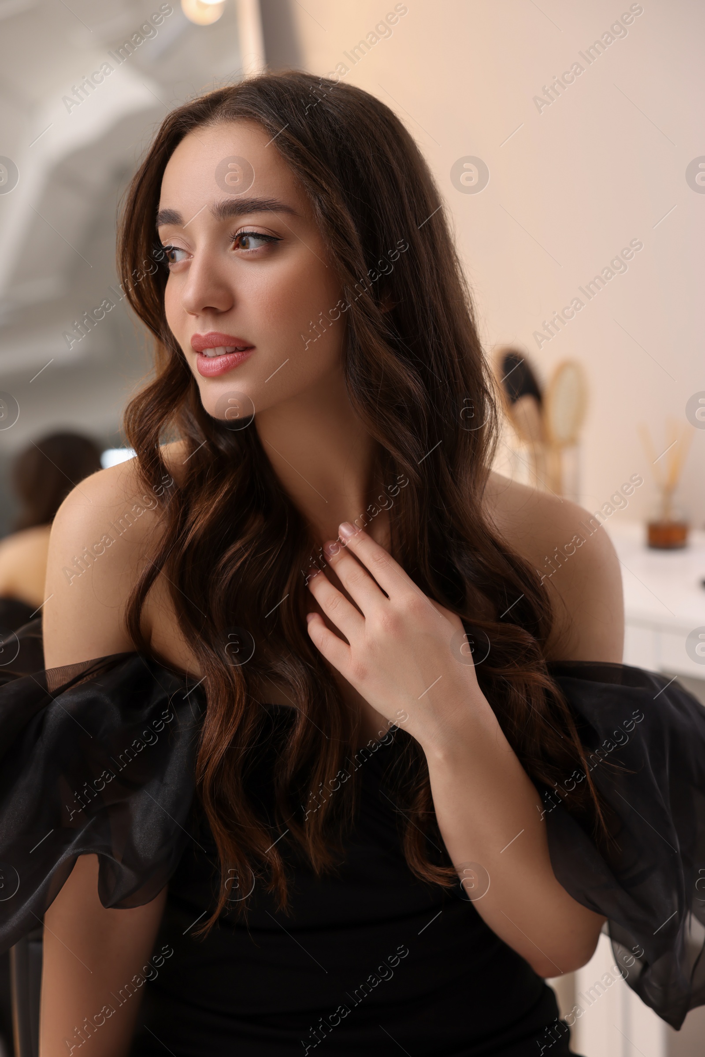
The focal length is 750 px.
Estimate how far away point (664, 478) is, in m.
1.61
